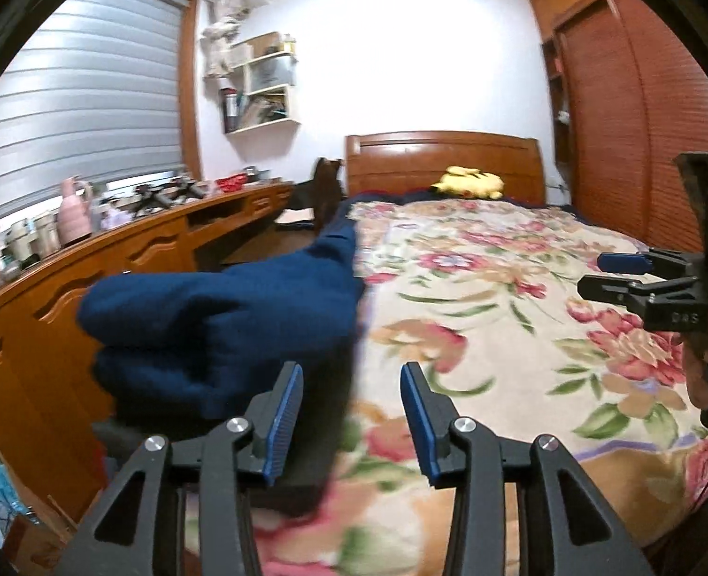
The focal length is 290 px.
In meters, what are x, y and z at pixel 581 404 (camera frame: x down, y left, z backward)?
(0.149, -0.296, -0.265)

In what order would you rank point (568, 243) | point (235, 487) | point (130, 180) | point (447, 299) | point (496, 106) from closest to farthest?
point (235, 487), point (447, 299), point (568, 243), point (130, 180), point (496, 106)

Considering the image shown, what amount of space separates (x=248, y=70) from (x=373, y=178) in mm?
1282

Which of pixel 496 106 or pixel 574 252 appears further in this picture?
pixel 496 106

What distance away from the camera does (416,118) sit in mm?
1789

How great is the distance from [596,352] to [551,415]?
195 mm

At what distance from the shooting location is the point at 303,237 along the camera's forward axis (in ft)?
4.794

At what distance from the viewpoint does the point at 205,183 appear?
5.097 feet

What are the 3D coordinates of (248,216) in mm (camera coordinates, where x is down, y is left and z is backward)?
(-387, 574, -1463)

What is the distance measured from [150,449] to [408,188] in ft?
6.502

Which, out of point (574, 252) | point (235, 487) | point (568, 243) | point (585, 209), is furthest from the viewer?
point (585, 209)

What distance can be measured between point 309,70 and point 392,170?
1.043m

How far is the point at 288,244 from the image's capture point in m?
1.376

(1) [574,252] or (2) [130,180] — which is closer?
(1) [574,252]

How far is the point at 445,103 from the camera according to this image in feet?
5.609

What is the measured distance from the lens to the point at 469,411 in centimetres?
30.1

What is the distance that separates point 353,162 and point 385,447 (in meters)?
1.938

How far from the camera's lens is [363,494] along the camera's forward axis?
0.218 metres

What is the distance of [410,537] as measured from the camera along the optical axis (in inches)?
6.74

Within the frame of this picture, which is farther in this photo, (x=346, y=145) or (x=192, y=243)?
(x=346, y=145)

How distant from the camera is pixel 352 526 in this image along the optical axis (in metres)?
0.186

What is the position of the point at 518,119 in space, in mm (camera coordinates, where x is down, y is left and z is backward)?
(-1277, -1234, -1646)

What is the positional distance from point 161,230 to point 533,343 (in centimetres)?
109.3
